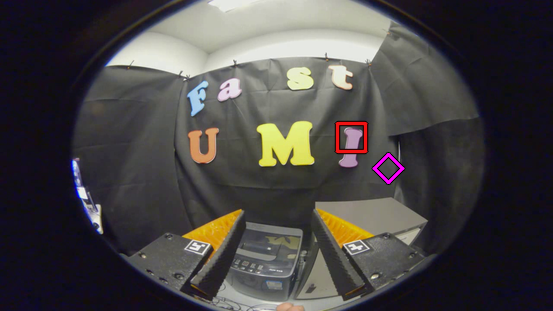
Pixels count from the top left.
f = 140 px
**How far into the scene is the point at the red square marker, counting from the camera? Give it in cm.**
82.0 cm

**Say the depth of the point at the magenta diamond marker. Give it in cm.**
73.2 cm

